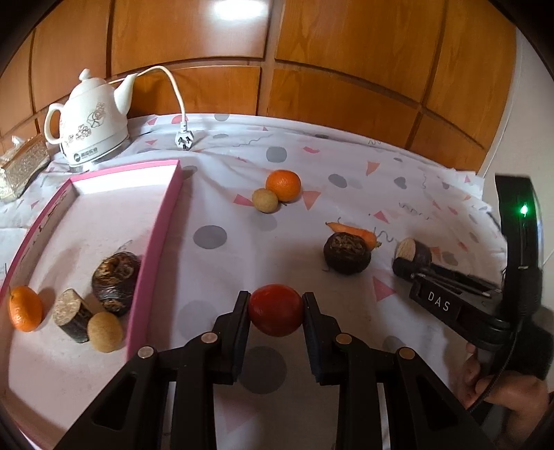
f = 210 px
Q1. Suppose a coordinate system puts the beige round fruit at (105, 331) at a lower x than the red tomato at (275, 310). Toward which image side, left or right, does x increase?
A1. right

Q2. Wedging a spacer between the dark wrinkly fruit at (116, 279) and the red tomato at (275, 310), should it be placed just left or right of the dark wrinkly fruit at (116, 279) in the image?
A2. right

